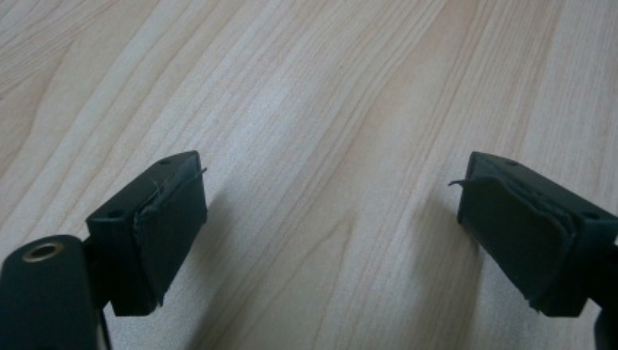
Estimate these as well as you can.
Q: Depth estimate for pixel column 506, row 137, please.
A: 11.3 cm
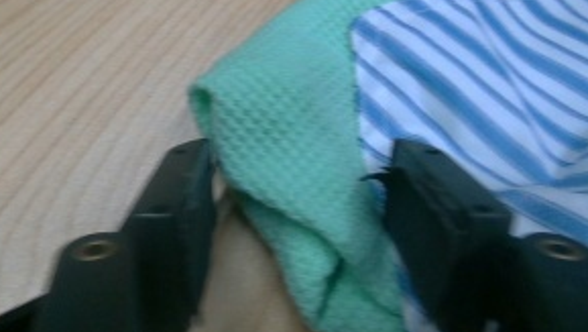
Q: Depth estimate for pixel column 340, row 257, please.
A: 9.1 cm
